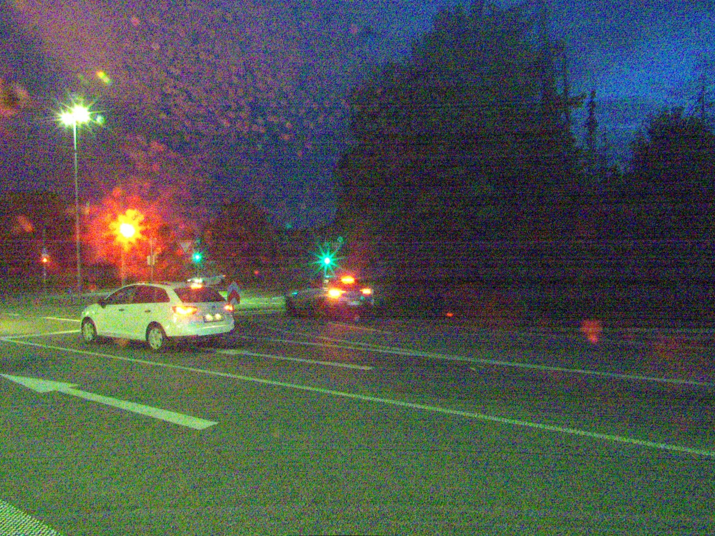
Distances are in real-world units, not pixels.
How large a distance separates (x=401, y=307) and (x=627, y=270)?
30.6 feet

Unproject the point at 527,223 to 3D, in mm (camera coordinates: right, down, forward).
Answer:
(7660, -1923, 20176)

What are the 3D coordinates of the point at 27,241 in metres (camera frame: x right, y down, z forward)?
(-38.57, -2.95, 50.03)

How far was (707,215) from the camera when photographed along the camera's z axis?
15362mm

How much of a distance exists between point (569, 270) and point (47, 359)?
16386mm

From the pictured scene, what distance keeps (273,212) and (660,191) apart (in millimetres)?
56988

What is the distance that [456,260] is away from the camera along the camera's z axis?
65.4 feet

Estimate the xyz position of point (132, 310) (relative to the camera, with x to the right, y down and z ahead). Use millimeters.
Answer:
(-4856, 873, 9279)

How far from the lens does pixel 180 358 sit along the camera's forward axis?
27.2 feet

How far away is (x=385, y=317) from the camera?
1737cm

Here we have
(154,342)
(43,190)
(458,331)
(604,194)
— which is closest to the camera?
(154,342)

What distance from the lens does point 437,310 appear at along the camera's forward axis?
1982 cm

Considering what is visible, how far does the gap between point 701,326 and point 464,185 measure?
29.8ft

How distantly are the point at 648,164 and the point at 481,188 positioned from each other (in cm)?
899

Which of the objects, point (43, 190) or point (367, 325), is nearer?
point (367, 325)

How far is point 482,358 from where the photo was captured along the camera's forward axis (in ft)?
28.8

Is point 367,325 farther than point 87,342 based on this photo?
Yes

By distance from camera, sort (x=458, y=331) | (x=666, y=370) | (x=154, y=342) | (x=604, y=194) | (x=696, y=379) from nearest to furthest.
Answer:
(x=696, y=379)
(x=666, y=370)
(x=154, y=342)
(x=458, y=331)
(x=604, y=194)

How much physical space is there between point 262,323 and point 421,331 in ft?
18.0

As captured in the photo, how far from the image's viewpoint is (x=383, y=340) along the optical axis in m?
11.1

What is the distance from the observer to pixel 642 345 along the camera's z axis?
1056 centimetres

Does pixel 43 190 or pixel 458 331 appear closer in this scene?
pixel 458 331

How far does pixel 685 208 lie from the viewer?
1647 cm
